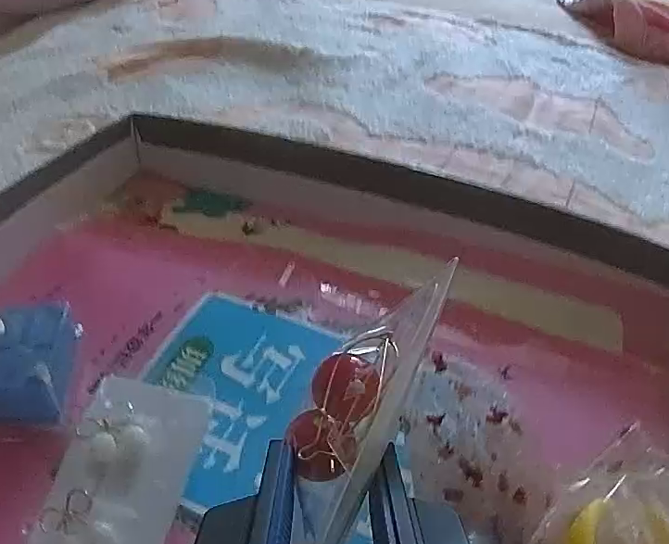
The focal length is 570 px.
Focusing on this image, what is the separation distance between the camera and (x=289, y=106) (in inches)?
15.14

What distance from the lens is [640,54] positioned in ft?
1.781

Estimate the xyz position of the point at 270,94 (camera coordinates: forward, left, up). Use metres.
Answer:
(0.401, 0.046, 0.130)

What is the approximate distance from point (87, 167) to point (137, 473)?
0.573ft

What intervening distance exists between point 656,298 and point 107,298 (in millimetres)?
232

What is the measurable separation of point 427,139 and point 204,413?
0.248 m

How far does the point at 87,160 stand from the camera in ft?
0.859

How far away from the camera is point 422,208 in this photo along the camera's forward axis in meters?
0.249

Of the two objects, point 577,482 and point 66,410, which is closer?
point 577,482

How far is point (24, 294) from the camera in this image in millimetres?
220

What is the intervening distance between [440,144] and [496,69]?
168 millimetres

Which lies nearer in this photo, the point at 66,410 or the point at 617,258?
the point at 66,410

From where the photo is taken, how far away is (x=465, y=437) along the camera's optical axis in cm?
13.7

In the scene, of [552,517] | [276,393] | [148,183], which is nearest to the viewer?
[552,517]

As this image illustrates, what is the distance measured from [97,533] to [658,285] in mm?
229

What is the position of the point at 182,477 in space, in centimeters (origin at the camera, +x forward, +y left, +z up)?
(14.5, 4.2, -5.6)

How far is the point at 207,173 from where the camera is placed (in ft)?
0.933

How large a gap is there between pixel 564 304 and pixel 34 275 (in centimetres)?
23.3

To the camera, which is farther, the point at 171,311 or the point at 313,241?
the point at 313,241

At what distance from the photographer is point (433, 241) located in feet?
0.820

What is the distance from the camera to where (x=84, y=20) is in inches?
22.37

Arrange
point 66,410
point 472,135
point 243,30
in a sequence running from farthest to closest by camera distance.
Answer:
1. point 243,30
2. point 472,135
3. point 66,410

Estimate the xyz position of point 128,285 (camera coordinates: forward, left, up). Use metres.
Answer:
(0.227, 0.086, -0.005)
